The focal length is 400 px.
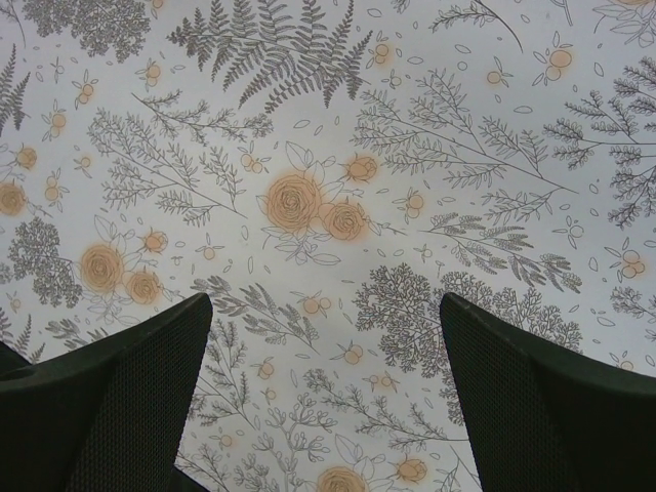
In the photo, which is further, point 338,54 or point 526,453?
point 338,54

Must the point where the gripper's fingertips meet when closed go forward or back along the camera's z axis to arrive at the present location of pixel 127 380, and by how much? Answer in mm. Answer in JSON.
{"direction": "back", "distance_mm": 61}

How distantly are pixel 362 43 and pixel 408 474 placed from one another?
31.1 cm

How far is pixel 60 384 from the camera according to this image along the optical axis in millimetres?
68

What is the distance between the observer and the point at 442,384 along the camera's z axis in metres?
0.283

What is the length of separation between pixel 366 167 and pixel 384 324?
11.3 centimetres

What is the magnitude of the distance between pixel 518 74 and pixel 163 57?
0.856 feet

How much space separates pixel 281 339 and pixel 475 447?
0.668ft

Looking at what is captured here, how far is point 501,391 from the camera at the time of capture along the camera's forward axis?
0.319 ft

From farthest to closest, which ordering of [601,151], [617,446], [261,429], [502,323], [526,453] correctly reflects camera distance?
[261,429] → [601,151] → [502,323] → [526,453] → [617,446]

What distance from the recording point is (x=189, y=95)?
309mm

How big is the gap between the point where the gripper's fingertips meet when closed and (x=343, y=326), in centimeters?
15.0

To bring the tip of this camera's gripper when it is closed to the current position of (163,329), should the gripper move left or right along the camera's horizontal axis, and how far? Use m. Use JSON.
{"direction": "left", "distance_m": 0.043}

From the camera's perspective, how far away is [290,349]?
0.993 ft

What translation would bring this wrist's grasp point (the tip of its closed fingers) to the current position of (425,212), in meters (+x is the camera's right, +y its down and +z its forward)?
(0.069, -0.045, 0.131)

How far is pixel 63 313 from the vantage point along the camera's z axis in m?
0.338

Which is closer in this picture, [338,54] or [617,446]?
[617,446]

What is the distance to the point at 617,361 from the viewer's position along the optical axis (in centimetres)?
26.2

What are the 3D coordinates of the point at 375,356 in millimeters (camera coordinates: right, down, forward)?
(34, 76, 291)

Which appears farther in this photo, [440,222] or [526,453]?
[440,222]

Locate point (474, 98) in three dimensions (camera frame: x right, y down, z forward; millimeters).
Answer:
(99, -103, 271)

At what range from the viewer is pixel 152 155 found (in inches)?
12.45

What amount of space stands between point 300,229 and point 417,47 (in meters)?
0.151

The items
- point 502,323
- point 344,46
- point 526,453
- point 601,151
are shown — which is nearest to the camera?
point 526,453

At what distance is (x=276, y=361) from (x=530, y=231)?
20.3cm

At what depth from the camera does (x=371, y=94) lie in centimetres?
28.4

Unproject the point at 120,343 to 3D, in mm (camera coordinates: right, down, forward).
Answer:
(-50, 22, 95)
